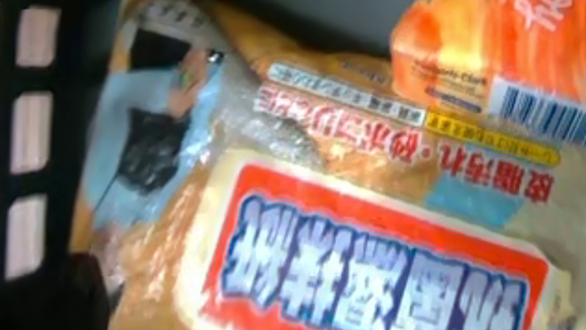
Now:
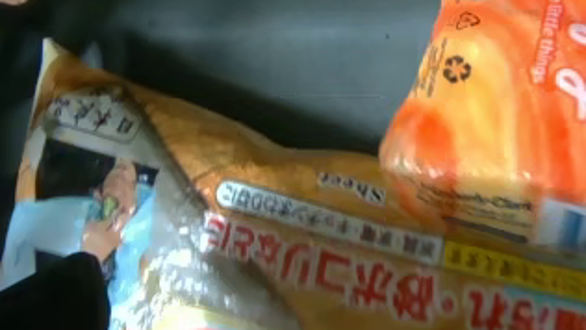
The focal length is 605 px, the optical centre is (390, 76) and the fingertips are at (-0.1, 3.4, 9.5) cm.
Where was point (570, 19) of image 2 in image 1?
out of view
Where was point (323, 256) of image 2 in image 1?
[342, 117]
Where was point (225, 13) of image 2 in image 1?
out of view
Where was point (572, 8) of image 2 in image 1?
out of view
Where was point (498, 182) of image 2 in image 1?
[466, 62]
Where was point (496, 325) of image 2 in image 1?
[457, 168]
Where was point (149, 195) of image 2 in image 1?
[216, 71]
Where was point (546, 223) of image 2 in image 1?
[494, 94]
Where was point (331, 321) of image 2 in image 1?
[345, 161]
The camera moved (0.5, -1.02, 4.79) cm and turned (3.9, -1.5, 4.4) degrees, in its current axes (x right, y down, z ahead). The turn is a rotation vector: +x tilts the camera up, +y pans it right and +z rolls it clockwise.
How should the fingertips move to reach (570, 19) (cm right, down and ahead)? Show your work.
Match in image 1: out of view, so can't triangulate
Depth by eye ≈ 10.3 cm
Right of the camera = (x − centre x) × depth / focal length = (570 − 390) × 10.3 / 605 = 3.1 cm
Down from the camera = (y − centre y) × depth / focal length = (19 − 76) × 10.3 / 605 = -1.0 cm
From the fingertips = (right, down, depth) − fingertips = (3.1, -1.0, 10.3) − (-0.1, 3.4, 9.5) = (3.2, -4.4, 0.8) cm
Between the fingers? no
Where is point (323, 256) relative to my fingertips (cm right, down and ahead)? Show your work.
Match in image 1: (342, 117)
Lens distortion: small
With the camera's turn undone = (342, 117) rotated by (-3.9, 1.5, -4.4) degrees = (363, 161)
Shift in y = 161 − 256 = -95 px
Pixels from centre = 161 − 76 = 85 px
Depth = (focal length × move down − pixels from centre × move ahead) / shift = (605 × (-1.02) − 85 × 4.79) / (-95) = (-617.1 − 407.15) / (-95) = -1024.25 / (-95) = 10.8 cm
Right of the camera = (x − centre x) × depth / focal length = (323 − 390) × 10.8 / 605 = -1.2 cm
Down from the camera = (y − centre y) × depth / focal length = (256 − 76) × 10.8 / 605 = 3.2 cm
From the fingertips = (right, down, depth) − fingertips = (-1.2, 3.2, 10.8) − (-0.1, 3.4, 9.5) = (-1.1, -0.2, 1.3) cm
Between the fingers? maybe
